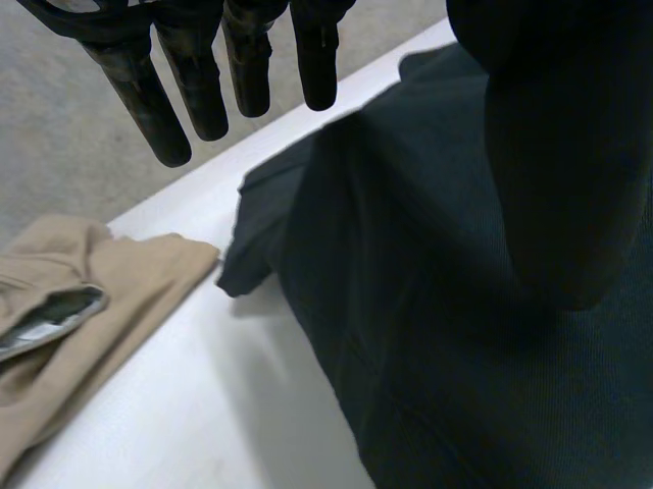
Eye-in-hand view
the point at (137, 251) distance to camera ... 0.375 m
the point at (269, 450) distance from viewpoint ... 0.187 m
the point at (55, 240) camera distance ... 0.420 m
